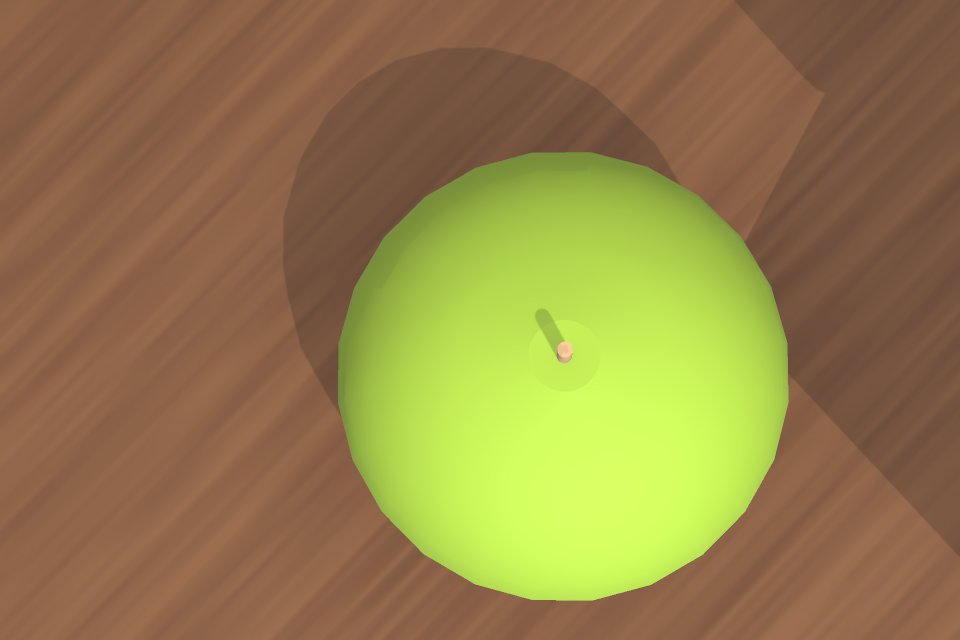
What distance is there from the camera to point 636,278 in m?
0.305

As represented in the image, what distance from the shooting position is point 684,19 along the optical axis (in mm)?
384

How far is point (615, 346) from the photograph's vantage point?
302 millimetres

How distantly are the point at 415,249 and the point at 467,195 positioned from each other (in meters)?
0.013

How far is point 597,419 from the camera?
11.85 inches

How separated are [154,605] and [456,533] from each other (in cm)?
8.9

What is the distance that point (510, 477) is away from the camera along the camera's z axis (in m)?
0.304

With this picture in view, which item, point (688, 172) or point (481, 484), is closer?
point (481, 484)

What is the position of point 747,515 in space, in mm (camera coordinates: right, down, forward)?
(54, 39, 372)

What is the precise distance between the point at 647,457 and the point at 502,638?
83mm

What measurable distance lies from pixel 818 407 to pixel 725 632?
4.9cm

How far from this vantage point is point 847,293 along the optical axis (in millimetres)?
377

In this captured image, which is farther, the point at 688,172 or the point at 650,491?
the point at 688,172

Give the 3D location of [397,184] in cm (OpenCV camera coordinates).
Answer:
(-1.7, -2.8, 38.2)

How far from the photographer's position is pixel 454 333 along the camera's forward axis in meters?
0.305

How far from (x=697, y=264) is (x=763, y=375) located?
0.90 inches

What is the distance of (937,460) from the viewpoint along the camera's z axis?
37.2cm

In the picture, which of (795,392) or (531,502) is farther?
(795,392)

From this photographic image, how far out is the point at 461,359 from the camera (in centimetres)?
30.4

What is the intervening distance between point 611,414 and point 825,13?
125mm

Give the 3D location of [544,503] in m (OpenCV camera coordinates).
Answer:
(0.011, 0.030, 0.305)
